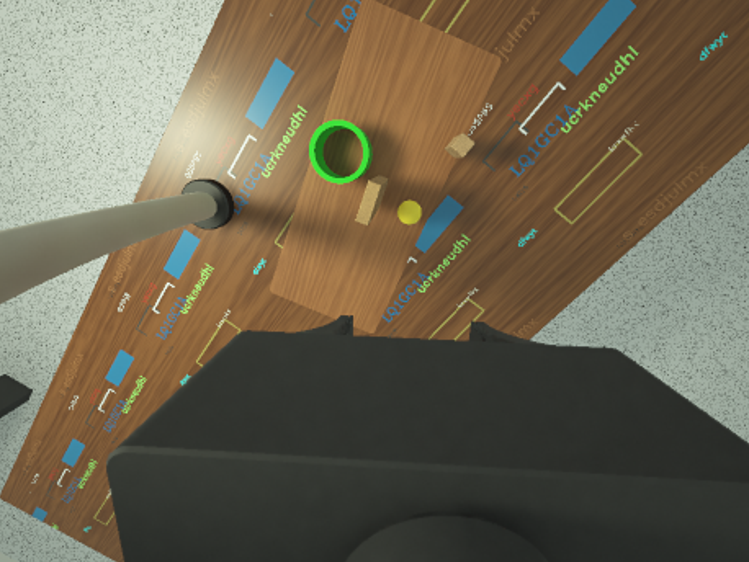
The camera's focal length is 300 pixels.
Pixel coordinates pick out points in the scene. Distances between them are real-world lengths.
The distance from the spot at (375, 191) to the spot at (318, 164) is 5.6 inches.
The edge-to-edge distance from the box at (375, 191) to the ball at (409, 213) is 1.2 inches.
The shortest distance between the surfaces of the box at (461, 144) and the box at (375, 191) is 4.0 inches.
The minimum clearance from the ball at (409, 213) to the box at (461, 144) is 3.6 inches.
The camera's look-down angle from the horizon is 67°.
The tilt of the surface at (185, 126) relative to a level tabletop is 0°.
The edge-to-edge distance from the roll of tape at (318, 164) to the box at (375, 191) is 0.8 inches.
